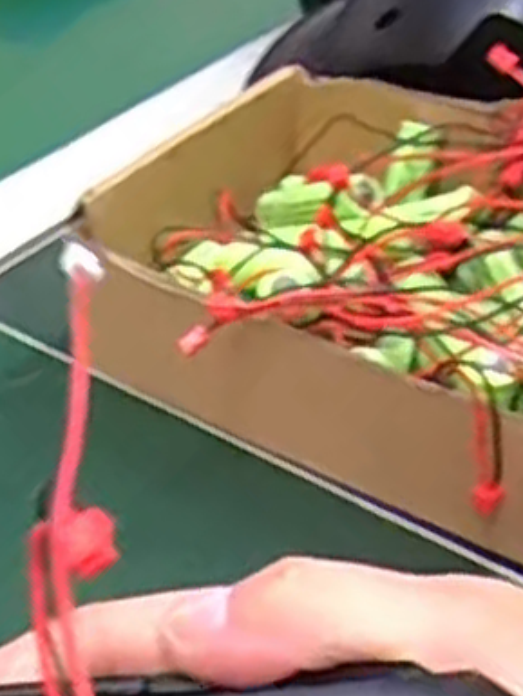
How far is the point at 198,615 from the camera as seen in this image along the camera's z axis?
0.21 metres

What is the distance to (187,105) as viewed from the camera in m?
0.52

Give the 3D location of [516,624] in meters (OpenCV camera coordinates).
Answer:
(0.039, 0.042, 0.201)

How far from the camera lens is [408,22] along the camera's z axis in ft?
1.37

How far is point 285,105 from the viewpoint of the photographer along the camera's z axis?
434mm

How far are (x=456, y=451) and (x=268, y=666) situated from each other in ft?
0.39

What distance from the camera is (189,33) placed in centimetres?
116.5

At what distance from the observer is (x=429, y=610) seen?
0.20 m

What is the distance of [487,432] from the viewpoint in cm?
29.8

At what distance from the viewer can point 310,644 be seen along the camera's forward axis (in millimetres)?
199

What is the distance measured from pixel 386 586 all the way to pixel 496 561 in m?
0.13

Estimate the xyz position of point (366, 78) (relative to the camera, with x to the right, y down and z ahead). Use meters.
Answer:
(0.037, -0.094, 0.428)

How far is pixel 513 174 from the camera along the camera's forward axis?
346mm

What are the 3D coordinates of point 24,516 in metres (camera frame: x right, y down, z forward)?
(-0.065, 0.046, 0.336)
